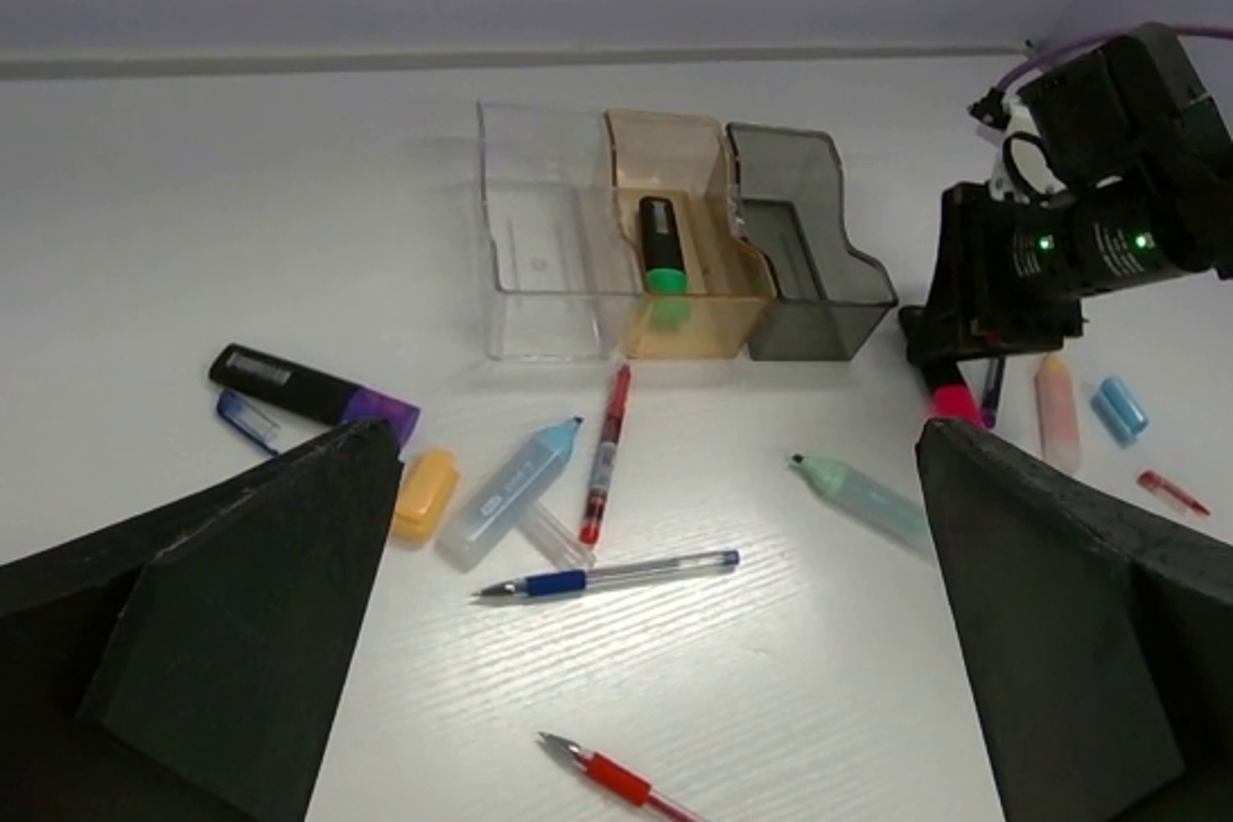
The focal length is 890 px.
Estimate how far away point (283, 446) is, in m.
0.439
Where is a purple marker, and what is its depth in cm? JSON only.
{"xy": [294, 387], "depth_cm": 44.7}
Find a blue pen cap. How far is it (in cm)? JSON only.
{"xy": [1114, 403], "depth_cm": 61.1}
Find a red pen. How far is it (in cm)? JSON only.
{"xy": [601, 473], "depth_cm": 47.3}
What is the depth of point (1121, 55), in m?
0.408
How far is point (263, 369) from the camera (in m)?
0.448
